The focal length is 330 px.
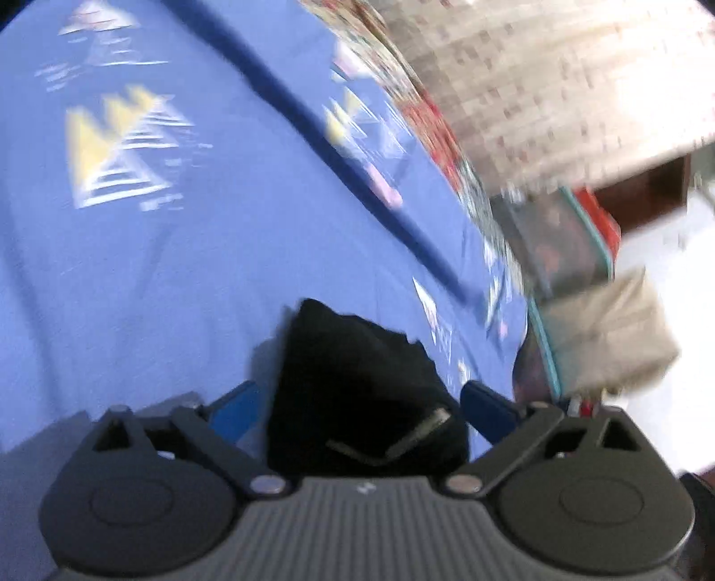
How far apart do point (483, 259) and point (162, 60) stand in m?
0.731

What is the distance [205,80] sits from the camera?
0.249 metres

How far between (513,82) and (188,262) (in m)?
1.326

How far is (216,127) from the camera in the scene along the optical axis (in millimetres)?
247

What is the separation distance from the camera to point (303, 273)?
0.957ft

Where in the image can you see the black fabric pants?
[358,380]

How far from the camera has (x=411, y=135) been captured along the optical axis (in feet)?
1.722

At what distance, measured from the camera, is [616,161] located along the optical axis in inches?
46.00

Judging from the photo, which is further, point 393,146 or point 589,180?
point 589,180

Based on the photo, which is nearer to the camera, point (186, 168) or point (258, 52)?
point (186, 168)

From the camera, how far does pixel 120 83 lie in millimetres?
154

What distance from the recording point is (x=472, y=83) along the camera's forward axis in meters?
0.999

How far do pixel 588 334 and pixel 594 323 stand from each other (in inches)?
1.62

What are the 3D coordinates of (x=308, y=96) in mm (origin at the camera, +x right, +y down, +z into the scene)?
(-73, -268, 359)

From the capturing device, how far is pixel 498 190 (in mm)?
1402

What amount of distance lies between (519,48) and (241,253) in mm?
1271

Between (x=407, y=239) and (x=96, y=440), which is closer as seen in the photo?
(x=96, y=440)

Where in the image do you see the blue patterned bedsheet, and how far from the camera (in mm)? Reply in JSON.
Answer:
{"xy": [133, 268], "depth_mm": 146}

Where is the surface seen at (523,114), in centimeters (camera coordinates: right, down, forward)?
(63.8, -78.4, 107.8)
